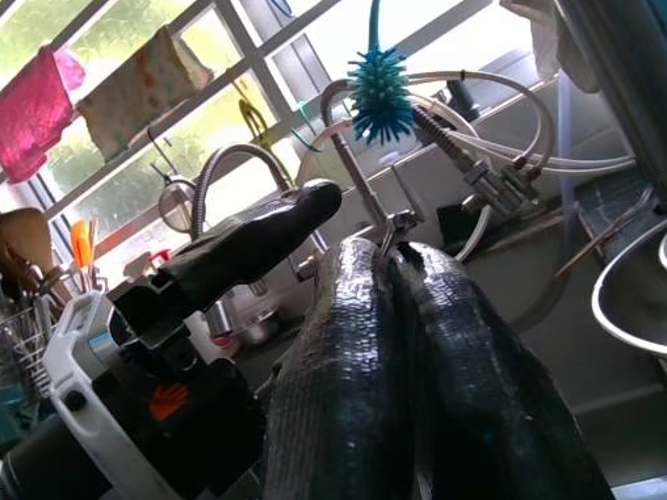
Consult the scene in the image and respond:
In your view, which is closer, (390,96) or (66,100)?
(390,96)

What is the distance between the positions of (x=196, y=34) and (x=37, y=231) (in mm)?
379

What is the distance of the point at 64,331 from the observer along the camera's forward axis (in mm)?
166

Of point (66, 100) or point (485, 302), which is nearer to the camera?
point (485, 302)

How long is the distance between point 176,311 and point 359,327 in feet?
0.38

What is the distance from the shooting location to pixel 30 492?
0.15m

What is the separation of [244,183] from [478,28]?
1.322 feet

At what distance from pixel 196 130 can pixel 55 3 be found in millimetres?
328

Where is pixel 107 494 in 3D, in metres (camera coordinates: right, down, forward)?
(-0.064, 0.069, 0.150)

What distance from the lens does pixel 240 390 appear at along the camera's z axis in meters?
0.16

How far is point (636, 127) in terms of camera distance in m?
0.36

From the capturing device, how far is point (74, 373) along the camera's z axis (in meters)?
0.15

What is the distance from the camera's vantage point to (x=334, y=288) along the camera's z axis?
75 millimetres

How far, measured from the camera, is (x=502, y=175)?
0.46 meters

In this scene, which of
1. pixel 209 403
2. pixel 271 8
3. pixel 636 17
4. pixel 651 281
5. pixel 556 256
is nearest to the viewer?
pixel 209 403

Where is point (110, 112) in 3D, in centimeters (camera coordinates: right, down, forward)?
(-35.0, -21.7, 80.3)

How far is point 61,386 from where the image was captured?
0.490ft

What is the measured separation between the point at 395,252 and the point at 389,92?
401 millimetres

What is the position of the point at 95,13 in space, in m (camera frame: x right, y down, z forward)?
(-0.373, -0.369, 0.790)

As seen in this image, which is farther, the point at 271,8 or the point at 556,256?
the point at 271,8

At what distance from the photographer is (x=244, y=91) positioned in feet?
2.42

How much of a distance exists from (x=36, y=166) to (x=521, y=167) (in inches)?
31.91

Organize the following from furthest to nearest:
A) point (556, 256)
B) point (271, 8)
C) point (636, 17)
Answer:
point (271, 8), point (556, 256), point (636, 17)
